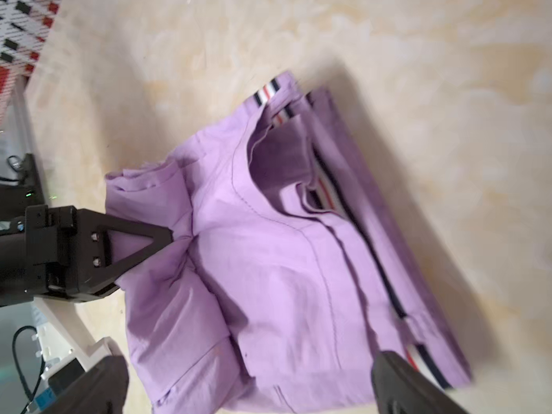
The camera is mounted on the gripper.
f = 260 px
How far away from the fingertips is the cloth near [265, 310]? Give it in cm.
10.7
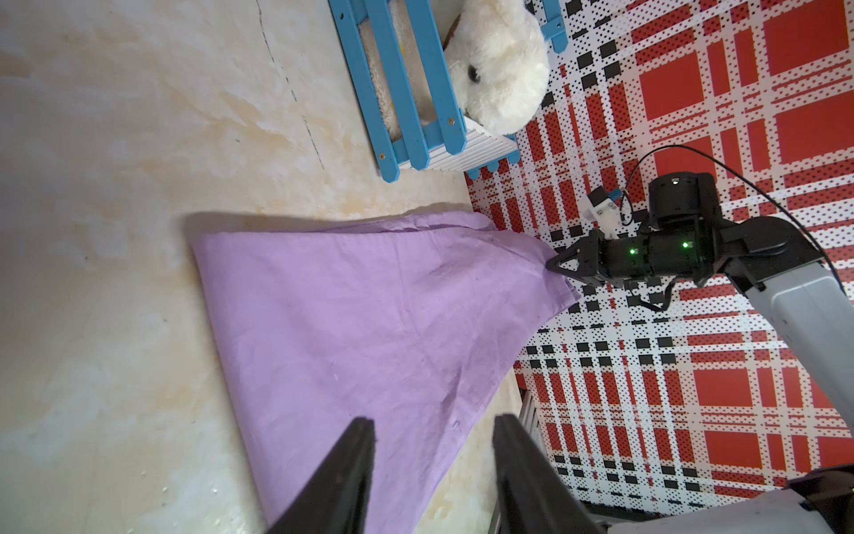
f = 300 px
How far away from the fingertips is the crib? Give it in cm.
24.7
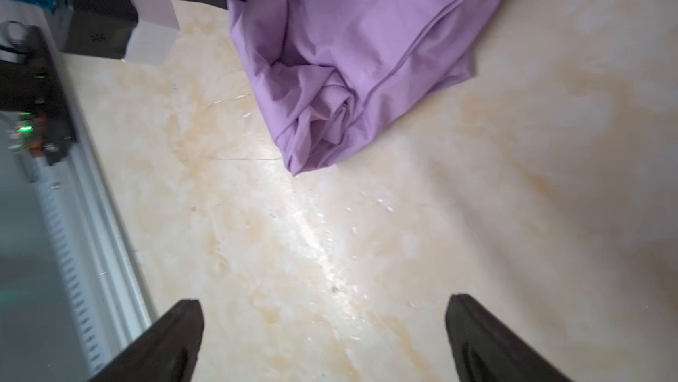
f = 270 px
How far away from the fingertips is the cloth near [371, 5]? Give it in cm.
17.5
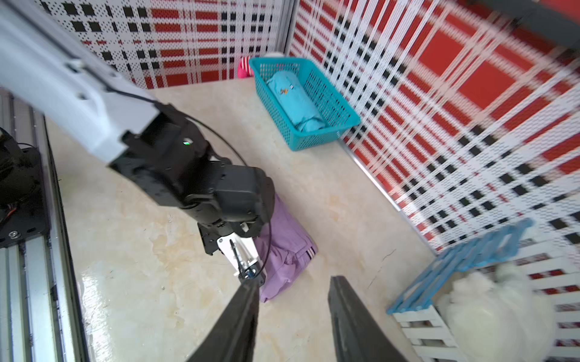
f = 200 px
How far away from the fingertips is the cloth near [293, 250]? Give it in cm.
37.7
